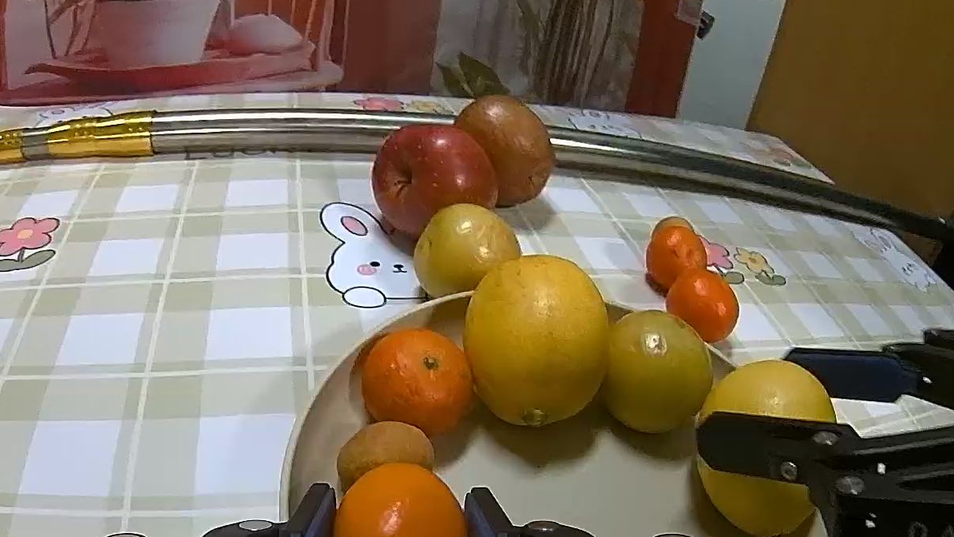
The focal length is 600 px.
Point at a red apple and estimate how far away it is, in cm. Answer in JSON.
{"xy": [425, 170], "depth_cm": 27.4}
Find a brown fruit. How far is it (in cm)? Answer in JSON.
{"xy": [505, 126], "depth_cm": 30.8}
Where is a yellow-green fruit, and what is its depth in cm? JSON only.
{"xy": [660, 361], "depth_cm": 20.1}
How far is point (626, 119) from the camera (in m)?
0.528
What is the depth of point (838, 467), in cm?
11.8
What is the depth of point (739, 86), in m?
0.982
